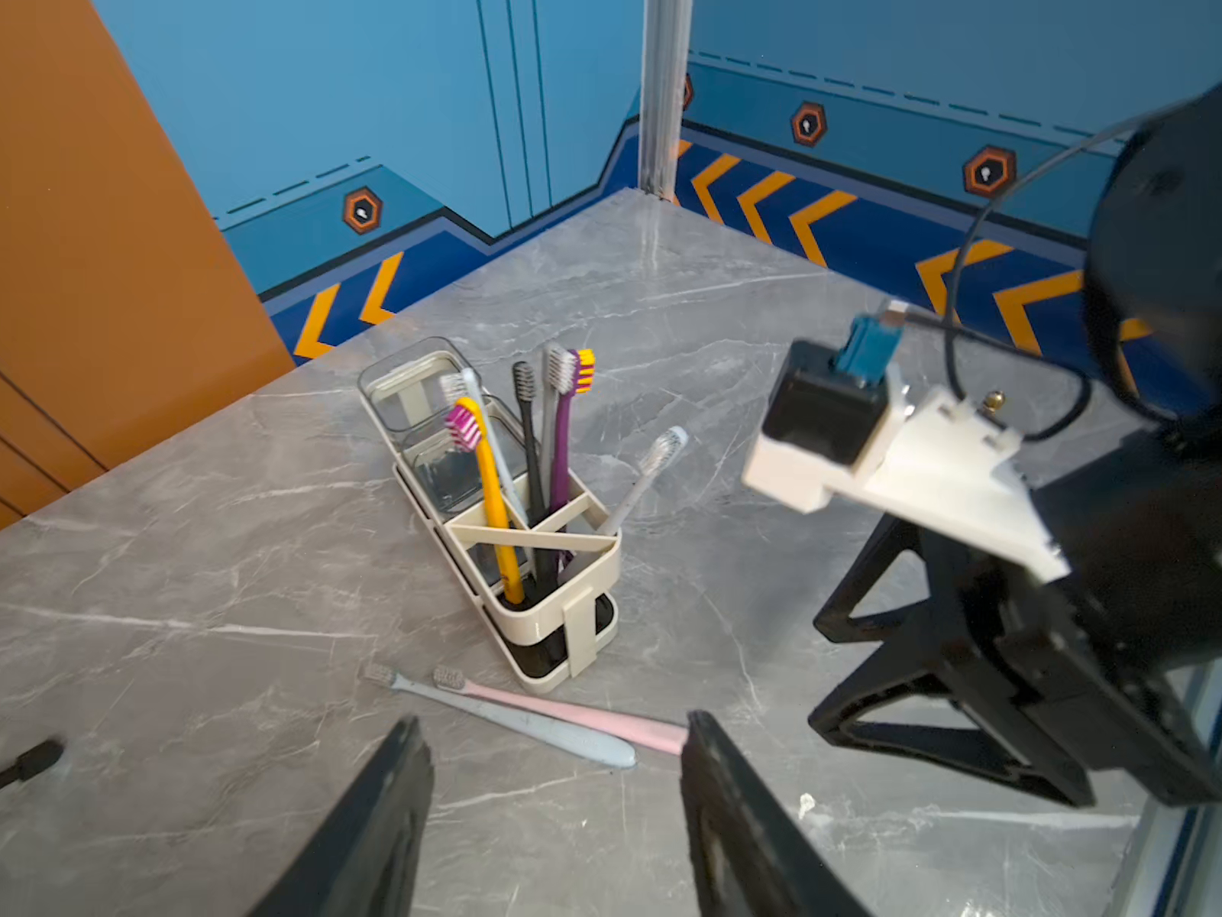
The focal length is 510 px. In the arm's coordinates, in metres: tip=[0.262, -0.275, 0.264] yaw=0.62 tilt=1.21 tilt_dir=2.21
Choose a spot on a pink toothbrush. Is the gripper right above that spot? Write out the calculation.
Pink toothbrush: pixel (585, 714)
Where the gripper would land: (583, 876)
Offset right in the image ≈ 0.004 m
Offset up in the image ≈ 0.077 m
Image right, in the arm's axes = (cos(yaw), sin(yaw)) = (cos(0.62), sin(0.62)) = (0.814, 0.581)
Image up, in the arm's axes = (-sin(yaw), cos(yaw)) = (-0.581, 0.814)
Move = offset right * image right + offset up * image up = 0.004 * (0.814, 0.581) + 0.077 * (-0.581, 0.814) = (-0.041, 0.065) m
Goal = tip + move = (0.262, -0.275) + (-0.041, 0.065) = (0.221, -0.210) m
Length of the move = sqrt((-0.041)^2 + 0.065^2) = 0.077 m
Lined up (within 0.02 m)? 0.077 >= 0.02, so no
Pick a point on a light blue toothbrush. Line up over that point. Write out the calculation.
Light blue toothbrush: pixel (522, 722)
Where the gripper would land: (583, 876)
Offset right in the image ≈ -0.037 m
Offset up in the image ≈ 0.073 m
Image right, in the arm's axes = (cos(yaw), sin(yaw)) = (cos(0.62), sin(0.62)) = (0.814, 0.581)
Image up, in the arm's axes = (-sin(yaw), cos(yaw)) = (-0.581, 0.814)
Move = offset right * image right + offset up * image up = -0.037 * (0.814, 0.581) + 0.073 * (-0.581, 0.814) = (-0.073, 0.038) m
Goal = tip + move = (0.262, -0.275) + (-0.073, 0.038) = (0.189, -0.237) m
Length of the move = sqrt((-0.073)^2 + 0.038^2) = 0.082 m
Lined up already (within 0.02 m)? 0.082 >= 0.02, so no
